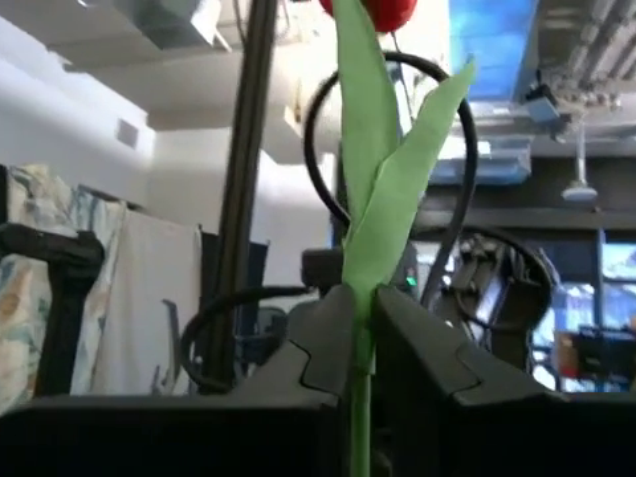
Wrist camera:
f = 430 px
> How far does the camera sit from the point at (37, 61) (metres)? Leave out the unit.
3.33
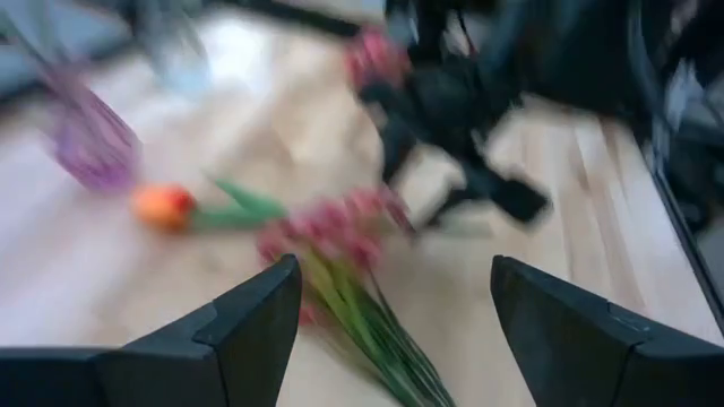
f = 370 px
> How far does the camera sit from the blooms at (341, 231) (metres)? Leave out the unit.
0.26
